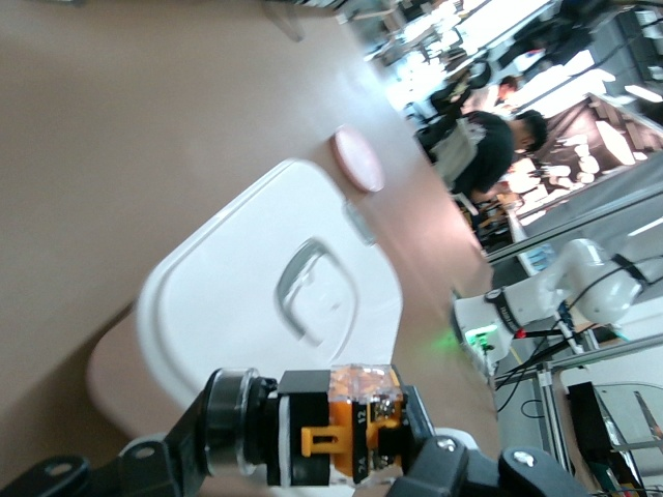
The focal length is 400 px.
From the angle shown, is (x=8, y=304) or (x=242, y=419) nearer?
(x=242, y=419)

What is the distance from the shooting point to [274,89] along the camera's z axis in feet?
2.77

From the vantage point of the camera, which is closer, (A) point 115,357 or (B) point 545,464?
(B) point 545,464

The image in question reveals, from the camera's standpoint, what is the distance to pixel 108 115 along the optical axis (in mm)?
473

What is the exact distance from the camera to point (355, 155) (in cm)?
98.3

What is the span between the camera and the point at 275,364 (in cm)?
31.2

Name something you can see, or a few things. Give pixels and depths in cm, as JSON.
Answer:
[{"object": "switch", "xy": [347, 425], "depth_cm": 12.2}]

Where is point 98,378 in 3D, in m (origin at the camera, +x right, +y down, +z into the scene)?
(-0.188, 0.100, 0.318)

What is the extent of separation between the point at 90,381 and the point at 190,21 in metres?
0.63

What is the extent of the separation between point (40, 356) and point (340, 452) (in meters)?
0.31

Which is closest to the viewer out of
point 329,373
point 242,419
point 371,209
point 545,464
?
point 545,464

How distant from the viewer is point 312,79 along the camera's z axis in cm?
104.1

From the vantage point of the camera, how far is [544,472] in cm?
9.7

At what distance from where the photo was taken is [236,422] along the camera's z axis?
122mm

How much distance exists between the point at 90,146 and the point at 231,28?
19.83 inches

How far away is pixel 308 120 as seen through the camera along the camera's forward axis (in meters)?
0.91

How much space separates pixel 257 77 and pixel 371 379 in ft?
2.61

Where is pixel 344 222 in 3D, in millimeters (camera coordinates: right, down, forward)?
(12, -38, 490)
